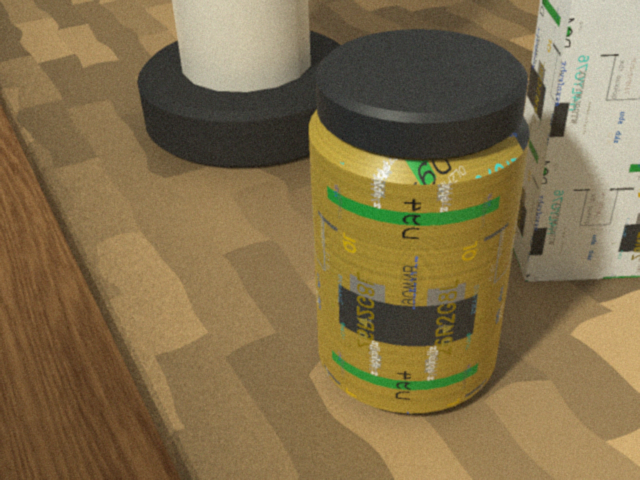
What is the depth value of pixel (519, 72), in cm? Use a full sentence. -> From the lens, pixel (519, 72) is about 22.7 cm away.
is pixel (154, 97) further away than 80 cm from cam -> no
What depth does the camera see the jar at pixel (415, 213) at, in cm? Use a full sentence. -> The jar at pixel (415, 213) sits 22.3 cm from the camera.
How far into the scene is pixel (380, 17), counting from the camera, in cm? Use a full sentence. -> Pixel (380, 17) lies at roughly 59.7 cm from the camera.
